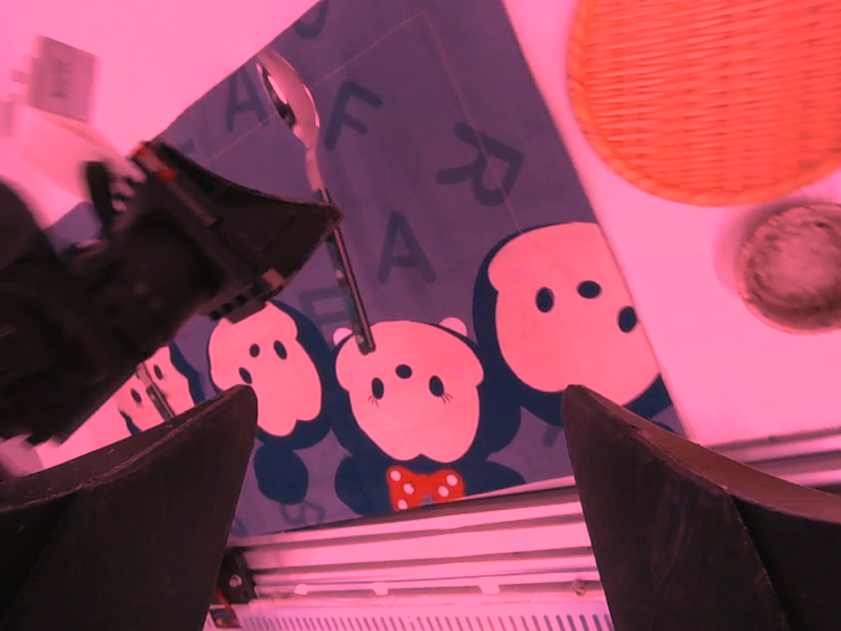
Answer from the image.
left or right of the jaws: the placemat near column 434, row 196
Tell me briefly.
Right, that's it.
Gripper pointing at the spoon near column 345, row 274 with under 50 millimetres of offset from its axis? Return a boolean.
false
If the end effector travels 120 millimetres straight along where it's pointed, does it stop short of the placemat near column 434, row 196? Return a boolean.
true
